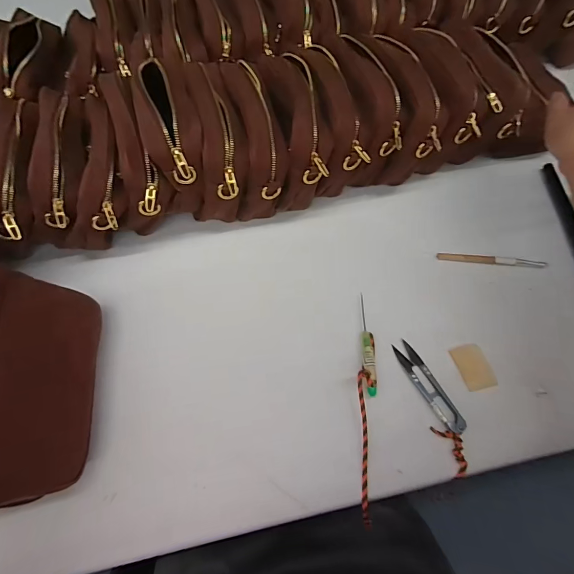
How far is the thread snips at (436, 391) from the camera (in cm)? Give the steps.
Edges: (393, 345), (460, 435)
True span ≈ 11.5 cm
Span in pixels = √((460 - 393)² + (435 - 345)²) = 112 px
Focal length ≈ 350 px
Depth = focal length · true span / span in pixels = 350 · 11.5 / 112 = 35.9 cm
